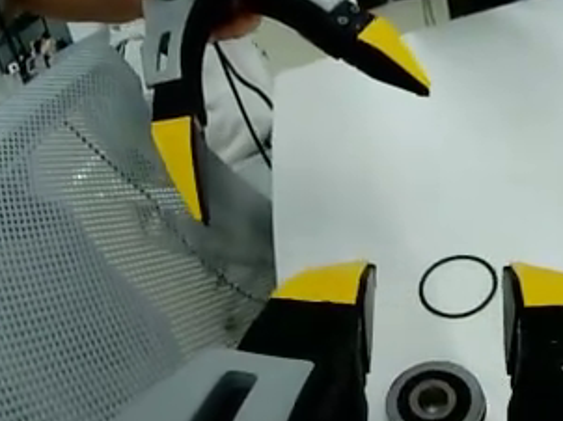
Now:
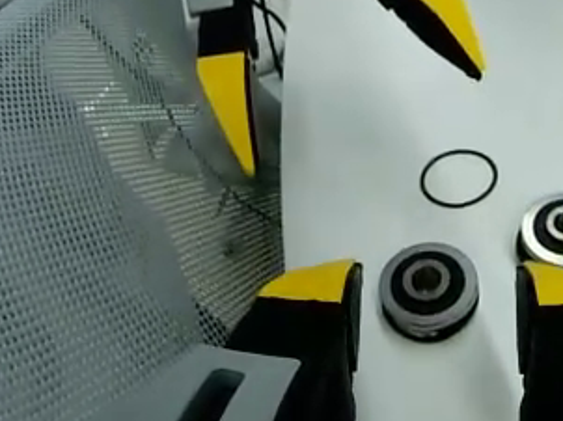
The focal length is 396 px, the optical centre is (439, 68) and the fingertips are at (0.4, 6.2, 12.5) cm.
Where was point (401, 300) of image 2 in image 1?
[409, 420]
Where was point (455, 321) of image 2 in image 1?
out of view
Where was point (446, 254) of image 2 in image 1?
[451, 372]
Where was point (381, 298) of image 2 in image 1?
[389, 414]
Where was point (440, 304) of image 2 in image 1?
out of view
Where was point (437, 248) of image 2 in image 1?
[441, 367]
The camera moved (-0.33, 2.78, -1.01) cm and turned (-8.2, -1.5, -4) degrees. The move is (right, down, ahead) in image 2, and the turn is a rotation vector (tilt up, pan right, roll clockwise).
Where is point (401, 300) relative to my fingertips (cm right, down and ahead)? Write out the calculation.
Same point in image 1: (409, 420)
Lens distortion: too large to triangulate
Estimated depth ≈ 14.2 cm
Right of the camera ≈ -1.5 cm
Down from the camera ≈ 9.5 cm
Offset = (right, down, depth) - fingertips = (-1.5, 9.5, 14.2) - (0.4, 6.2, 12.5) = (-1.9, 3.3, 1.7) cm
Would closing now pinch that exact spot? no
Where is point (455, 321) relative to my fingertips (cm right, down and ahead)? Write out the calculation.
Same point in image 1: out of view, so can't triangulate
Estimated depth ≈ 13.4 cm
Right of the camera ≈ 0.6 cm
Down from the camera ≈ 10.1 cm
Offset = (right, down, depth) - fingertips = (0.6, 10.1, 13.4) - (0.4, 6.2, 12.5) = (0.2, 3.9, 0.9) cm
Would closing now pinch that exact spot? no
